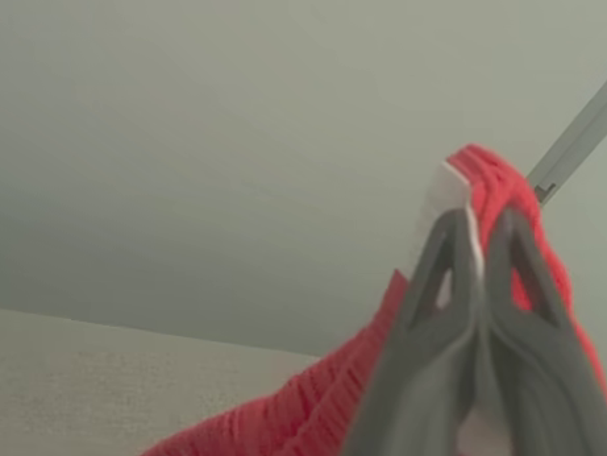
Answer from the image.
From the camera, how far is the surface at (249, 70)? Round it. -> 26 in
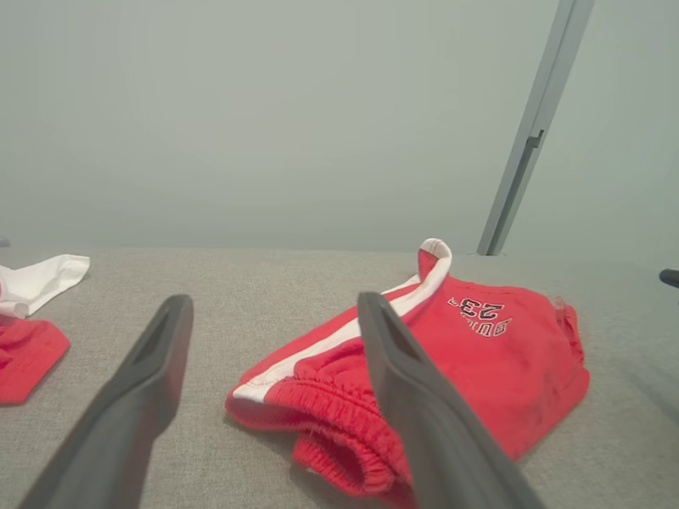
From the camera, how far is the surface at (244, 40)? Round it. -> 25 in
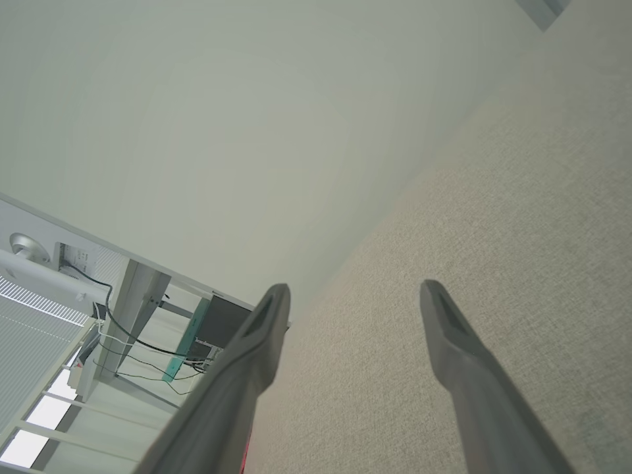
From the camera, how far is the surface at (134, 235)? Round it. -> 35 in
